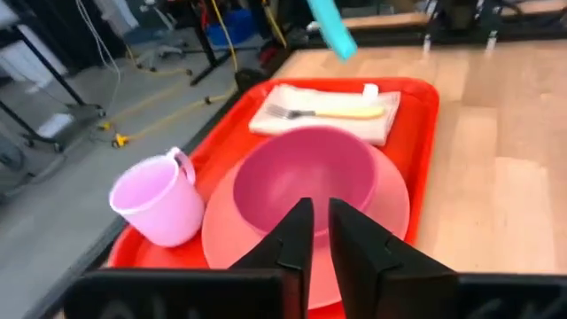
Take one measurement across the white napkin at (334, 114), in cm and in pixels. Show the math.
True size ≈ 23.0 cm
Opposite edges: (259, 109), (393, 119)
Size in pixels = √((393 − 259)² + (119 − 109)²) = 134 px
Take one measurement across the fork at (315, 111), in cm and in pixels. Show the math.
True size ≈ 19.8 cm
Opposite edges: (267, 111), (383, 113)
Size in pixels = √((383 − 267)² + (113 − 111)²) = 116 px
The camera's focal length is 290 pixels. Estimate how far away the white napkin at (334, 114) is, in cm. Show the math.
Depth = focal length × true size ÷ size in pixels = 290 × 23.0 ÷ 134 = 49.8 cm
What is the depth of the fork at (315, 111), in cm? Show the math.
Depth = focal length × true size ÷ size in pixels = 290 × 19.8 ÷ 116 = 49.5 cm
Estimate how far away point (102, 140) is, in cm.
265.7
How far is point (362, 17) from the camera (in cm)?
77.0
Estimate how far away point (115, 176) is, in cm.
215.7
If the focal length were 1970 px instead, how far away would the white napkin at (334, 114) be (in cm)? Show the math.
Depth = focal length × true size ÷ size in pixels = 1970 × 23.0 ÷ 134 = 338.1 cm
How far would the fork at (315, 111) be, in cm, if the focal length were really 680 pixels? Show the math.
Depth = focal length × true size ÷ size in pixels = 680 × 19.8 ÷ 116 = 116.1 cm
